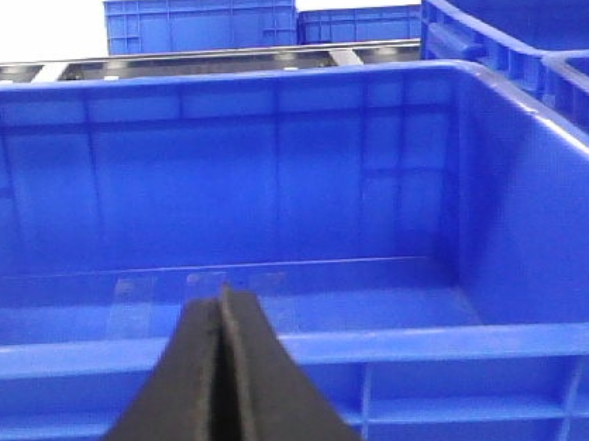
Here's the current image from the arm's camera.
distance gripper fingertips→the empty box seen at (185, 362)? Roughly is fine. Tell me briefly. approx 0.03 metres
